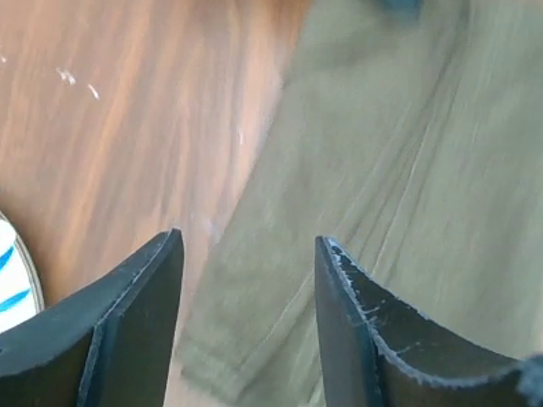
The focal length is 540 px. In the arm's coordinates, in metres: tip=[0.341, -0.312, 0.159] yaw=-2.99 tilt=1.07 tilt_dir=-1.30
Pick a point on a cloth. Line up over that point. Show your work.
Cloth: pixel (419, 142)
Spot straight below the gripper: (317, 261)
Offset right in the picture ≈ 0.057 m
Offset up in the picture ≈ 0.064 m
Picture right, in the arm's axes = (cos(yaw), sin(yaw)) = (cos(-2.99), sin(-2.99)) = (-0.989, -0.151)
Picture up, in the arm's axes = (-sin(yaw), cos(yaw)) = (0.151, -0.989)
Move = offset right × picture right + offset up × picture up = 0.057 × (-0.989, -0.151) + 0.064 × (0.151, -0.989) = (-0.047, -0.072) m
Goal = tip + move = (0.341, -0.312) + (-0.047, -0.072) = (0.294, -0.384) m
Distance to move = √((-0.047)² + (-0.072)²) = 0.086 m
Lined up before moving (within 0.02 m)? 0.086 ≥ 0.02, so no
